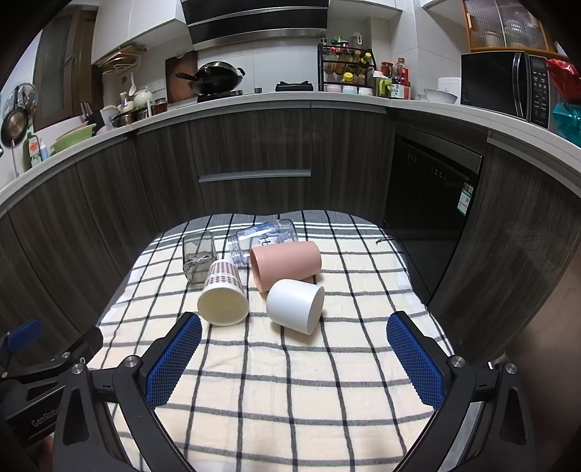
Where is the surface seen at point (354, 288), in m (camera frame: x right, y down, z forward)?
(0.102, 0.065, 0.362)

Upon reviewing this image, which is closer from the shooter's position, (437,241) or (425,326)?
(425,326)

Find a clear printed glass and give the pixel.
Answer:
[263,238]

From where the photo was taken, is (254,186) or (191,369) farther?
(254,186)

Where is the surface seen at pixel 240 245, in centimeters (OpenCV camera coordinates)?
(-9.3, -0.7, 38.3)

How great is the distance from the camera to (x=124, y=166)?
879 millimetres

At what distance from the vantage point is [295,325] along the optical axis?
10.63 inches

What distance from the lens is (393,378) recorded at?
0.229m

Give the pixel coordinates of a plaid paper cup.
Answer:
[223,296]

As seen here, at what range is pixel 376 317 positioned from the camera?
311 millimetres

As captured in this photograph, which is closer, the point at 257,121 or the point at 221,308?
the point at 221,308

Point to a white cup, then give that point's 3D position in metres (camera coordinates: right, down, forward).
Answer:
(296,306), at (0.003, 0.069, 0.267)

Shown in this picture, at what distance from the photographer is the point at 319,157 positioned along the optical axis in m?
1.008

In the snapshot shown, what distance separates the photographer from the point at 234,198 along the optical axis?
1144 mm

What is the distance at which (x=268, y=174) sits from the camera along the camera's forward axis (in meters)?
1.062

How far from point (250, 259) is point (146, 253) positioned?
0.294 metres

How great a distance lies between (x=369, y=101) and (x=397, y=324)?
1.051m

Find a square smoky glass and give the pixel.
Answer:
(199, 258)

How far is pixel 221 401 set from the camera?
212 mm

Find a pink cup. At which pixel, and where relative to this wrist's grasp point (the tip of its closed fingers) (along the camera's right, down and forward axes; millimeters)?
(286, 265), offset (-12, -13, 209)

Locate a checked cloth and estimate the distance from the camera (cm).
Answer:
(291, 381), 23.8 cm

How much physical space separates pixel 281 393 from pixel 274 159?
100.5 centimetres

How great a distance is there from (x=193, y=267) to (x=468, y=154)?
701 mm
